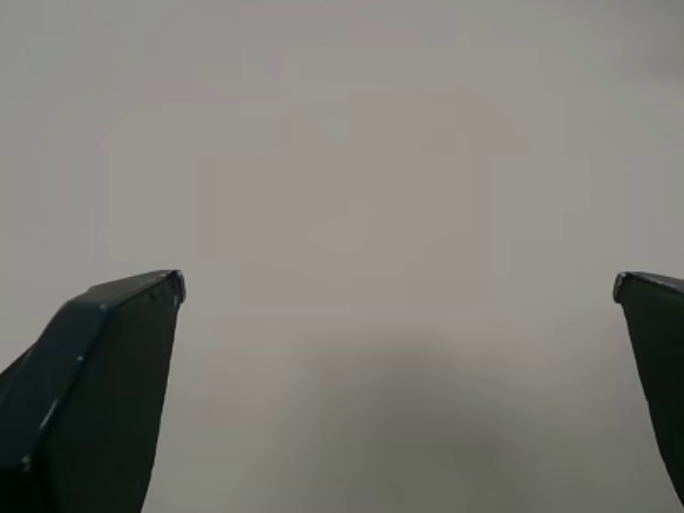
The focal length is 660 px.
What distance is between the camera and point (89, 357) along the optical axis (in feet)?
0.224

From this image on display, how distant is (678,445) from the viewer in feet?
0.280

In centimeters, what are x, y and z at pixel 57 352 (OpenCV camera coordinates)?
(-2.9, 1.0, 6.8)

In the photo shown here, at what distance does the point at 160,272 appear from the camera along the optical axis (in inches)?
4.02

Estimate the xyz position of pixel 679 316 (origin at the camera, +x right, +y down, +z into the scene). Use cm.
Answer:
(4.4, 0.8, 8.5)

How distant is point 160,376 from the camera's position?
93 mm

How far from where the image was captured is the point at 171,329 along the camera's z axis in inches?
3.96

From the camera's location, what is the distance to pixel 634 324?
0.098m

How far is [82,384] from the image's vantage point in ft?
0.219

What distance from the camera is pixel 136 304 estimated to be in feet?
0.273

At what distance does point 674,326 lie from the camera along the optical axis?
0.284 feet

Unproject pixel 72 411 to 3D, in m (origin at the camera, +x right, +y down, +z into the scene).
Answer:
(-0.026, 0.015, 0.065)
